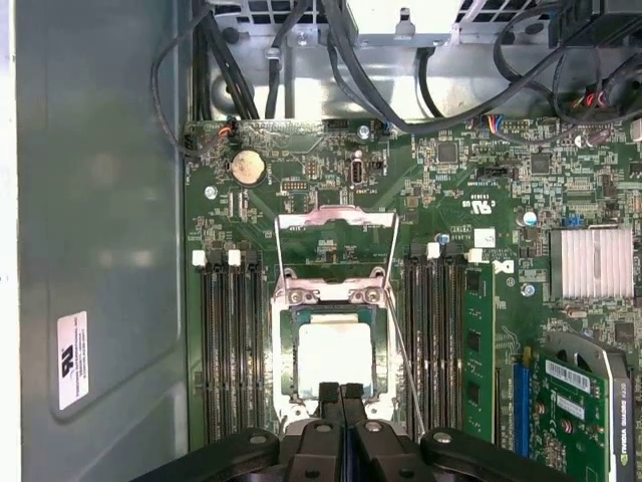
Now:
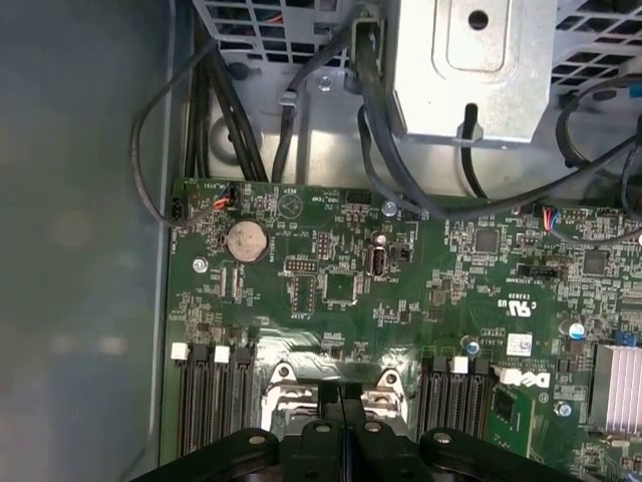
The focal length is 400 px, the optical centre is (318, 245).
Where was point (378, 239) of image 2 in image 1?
[356, 154]
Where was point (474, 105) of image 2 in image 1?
[407, 9]
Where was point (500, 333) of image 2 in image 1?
[467, 229]
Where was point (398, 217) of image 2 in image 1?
[372, 139]
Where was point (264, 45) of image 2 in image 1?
[249, 7]
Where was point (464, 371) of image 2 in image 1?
[437, 255]
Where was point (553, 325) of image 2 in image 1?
[511, 219]
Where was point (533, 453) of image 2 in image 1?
[506, 330]
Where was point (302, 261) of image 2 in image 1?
[295, 182]
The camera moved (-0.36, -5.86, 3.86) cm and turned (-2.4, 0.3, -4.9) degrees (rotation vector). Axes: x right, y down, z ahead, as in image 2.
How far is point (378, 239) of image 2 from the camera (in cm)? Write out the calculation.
Match in image 1: (356, 154)
Lens distortion: small
Without the rotation = (356, 154) rotated by (2.4, -0.3, 4.9) degrees = (363, 140)
Parallax in y = 140 - 239 = -99 px
Pixels from centre = 140 - 245 = -105 px
Depth = (focal length * move down - pixels from centre * move ahead) / parallax = (400 * (-5.86) - (-105) * 3.86) / (-99) = (-2344 - (-405.3)) / (-99) = -1938.7 / (-99) = 19.6 cm
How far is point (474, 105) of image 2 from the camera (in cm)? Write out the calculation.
Match in image 1: (407, 9)
Lens distortion: small
Without the rotation = (407, 9) rotated by (2.4, -0.3, 4.9) degrees = (428, -5)
Parallax in y = -5 - 105 = -110 px
Pixels from centre = -5 - 245 = -250 px
Depth = (focal length * move down - pixels from centre * move ahead) / parallax = (400 * (-5.86) - (-250) * 3.86) / (-110) = (-2344 - (-965)) / (-110) = -1379 / (-110) = 12.5 cm
